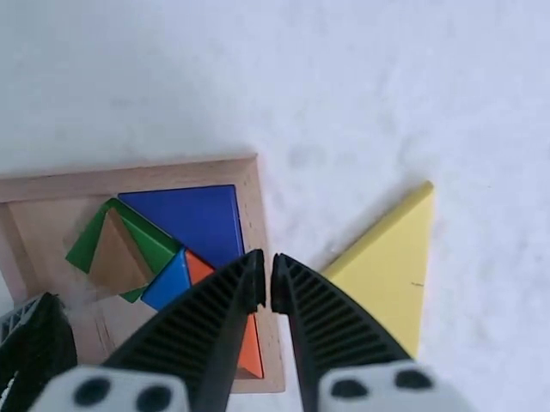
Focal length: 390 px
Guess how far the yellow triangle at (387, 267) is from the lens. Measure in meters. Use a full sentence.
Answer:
The range from the camera to the yellow triangle at (387, 267) is 0.164 m.
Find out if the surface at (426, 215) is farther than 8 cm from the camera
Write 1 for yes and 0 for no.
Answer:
1
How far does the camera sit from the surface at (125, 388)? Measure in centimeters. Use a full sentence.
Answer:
The depth of the surface at (125, 388) is 7.3 cm.
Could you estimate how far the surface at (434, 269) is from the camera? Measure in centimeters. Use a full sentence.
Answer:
The z-distance from the camera to the surface at (434, 269) is 16.9 cm.
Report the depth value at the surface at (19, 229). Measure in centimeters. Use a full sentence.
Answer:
Measured from the camera, the surface at (19, 229) is 18.0 cm away.
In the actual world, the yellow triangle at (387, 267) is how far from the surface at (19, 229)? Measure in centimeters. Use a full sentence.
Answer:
The Euclidean distance from the yellow triangle at (387, 267) to the surface at (19, 229) measures 16.5 cm.
